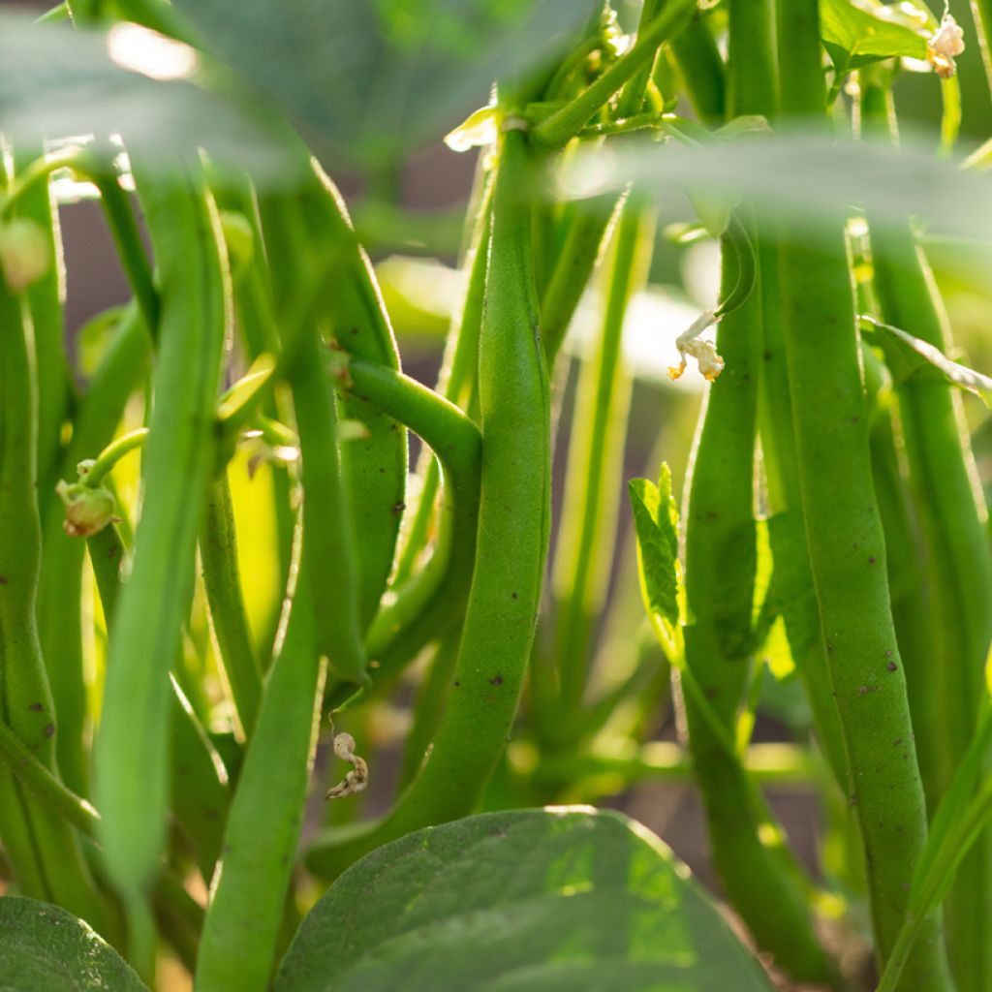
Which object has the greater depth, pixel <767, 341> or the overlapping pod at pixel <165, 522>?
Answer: Pixel <767, 341>
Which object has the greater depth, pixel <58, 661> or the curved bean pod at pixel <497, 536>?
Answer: Pixel <58, 661>
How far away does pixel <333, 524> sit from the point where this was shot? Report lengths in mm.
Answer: Approx. 270 mm
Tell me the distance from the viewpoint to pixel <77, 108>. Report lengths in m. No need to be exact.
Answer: Approx. 0.25 m
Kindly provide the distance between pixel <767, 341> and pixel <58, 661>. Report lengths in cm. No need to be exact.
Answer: Approx. 15 cm
